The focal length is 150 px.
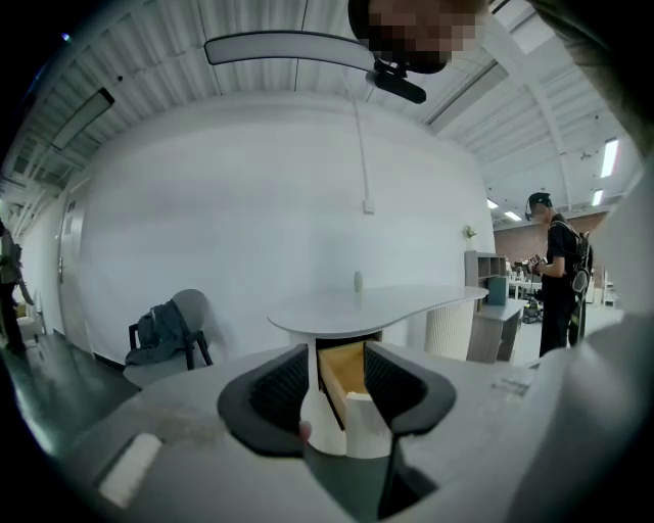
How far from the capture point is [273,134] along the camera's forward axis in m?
0.92

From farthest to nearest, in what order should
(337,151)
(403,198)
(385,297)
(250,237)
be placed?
(403,198) → (337,151) → (250,237) → (385,297)

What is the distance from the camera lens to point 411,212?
1149 mm

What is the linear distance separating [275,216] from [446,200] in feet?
5.16

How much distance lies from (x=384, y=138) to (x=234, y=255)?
157.1cm

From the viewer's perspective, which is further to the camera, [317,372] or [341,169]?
[341,169]

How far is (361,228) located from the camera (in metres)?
1.05

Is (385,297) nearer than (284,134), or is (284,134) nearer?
(385,297)

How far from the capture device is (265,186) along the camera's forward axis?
0.91 metres

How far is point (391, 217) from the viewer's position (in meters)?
1.10

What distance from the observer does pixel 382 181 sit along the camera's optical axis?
1100 mm

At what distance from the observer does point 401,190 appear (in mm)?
1135

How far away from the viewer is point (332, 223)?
1002 millimetres

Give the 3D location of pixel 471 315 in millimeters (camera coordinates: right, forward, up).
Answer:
(861, 725, -310)

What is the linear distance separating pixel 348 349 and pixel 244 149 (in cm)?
138.7

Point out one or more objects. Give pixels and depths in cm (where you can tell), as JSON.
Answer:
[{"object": "white tabletop", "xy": [373, 301]}, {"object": "open drawer", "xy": [342, 369], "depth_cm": 50.4}]

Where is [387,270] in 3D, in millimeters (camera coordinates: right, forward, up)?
(414, 1085, -41)

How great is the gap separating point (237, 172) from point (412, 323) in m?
1.75
